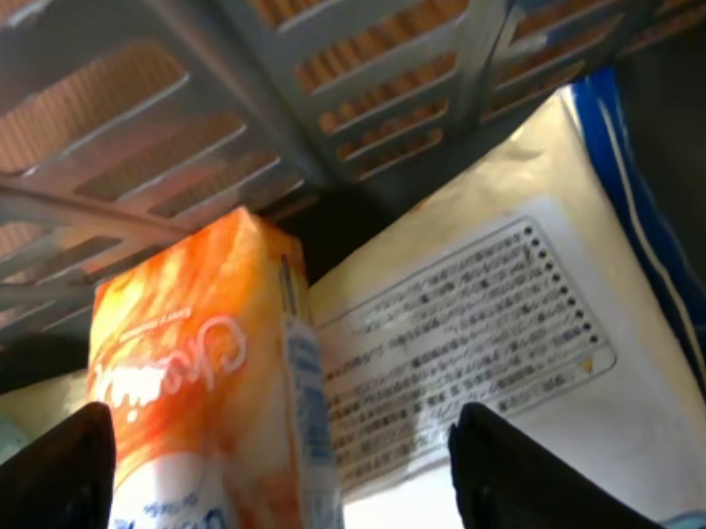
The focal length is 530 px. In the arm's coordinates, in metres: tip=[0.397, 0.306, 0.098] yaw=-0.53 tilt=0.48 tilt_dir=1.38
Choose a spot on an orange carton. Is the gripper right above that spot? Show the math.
Orange carton: pixel (185, 363)
Going straight down, the gripper lands at: (275, 431)
Offset right in the picture ≈ -0.019 m
Offset up in the picture ≈ 0.009 m
Picture right, in the arm's axes = (cos(yaw), sin(yaw)) = (cos(-0.53), sin(-0.53)) = (0.863, -0.506)
Picture up, in the arm's axes = (-sin(yaw), cos(yaw)) = (0.506, 0.863)
Move = offset right · picture right + offset up · picture up = -0.019 · (0.863, -0.506) + 0.009 · (0.506, 0.863) = (-0.012, 0.017) m
Goal = tip + move = (0.397, 0.306) + (-0.012, 0.017) = (0.385, 0.323) m
Length of the move = √((-0.012)² + 0.017²) = 0.021 m
Lined up (within 0.02 m)? 0.021 ≥ 0.02, so no
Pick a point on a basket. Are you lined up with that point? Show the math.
Basket: pixel (162, 67)
Going straight down, the gripper lands at: (275, 431)
Offset right in the picture ≈ -0.005 m
Offset up in the picture ≈ 0.052 m
Picture right, in the arm's axes = (cos(yaw), sin(yaw)) = (cos(-0.53), sin(-0.53)) = (0.863, -0.506)
Picture up, in the arm's axes = (-sin(yaw), cos(yaw)) = (0.506, 0.863)
Move = offset right · picture right + offset up · picture up = -0.005 · (0.863, -0.506) + 0.052 · (0.506, 0.863) = (0.022, 0.047) m
Goal = tip + move = (0.397, 0.306) + (0.022, 0.047) = (0.419, 0.353) m
Length of the move = √(0.022² + 0.047²) = 0.052 m
Lined up (within 0.02 m)? 0.052 ≥ 0.02, so no
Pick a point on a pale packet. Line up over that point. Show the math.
Pale packet: pixel (487, 345)
Going straight down, the gripper lands at: (275, 431)
Offset right in the picture ≈ 0.041 m
Offset up in the picture ≈ 0.013 m
Picture right, in the arm's axes = (cos(yaw), sin(yaw)) = (cos(-0.53), sin(-0.53)) = (0.863, -0.506)
Picture up, in the arm's axes = (-sin(yaw), cos(yaw)) = (0.506, 0.863)
Move = offset right · picture right + offset up · picture up = 0.041 · (0.863, -0.506) + 0.013 · (0.506, 0.863) = (0.042, -0.010) m
Goal = tip + move = (0.397, 0.306) + (0.042, -0.010) = (0.439, 0.296) m
Length of the move = √(0.042² + (-0.010)²) = 0.043 m
Lined up already (within 0.02 m)? 0.043 ≥ 0.02, so no
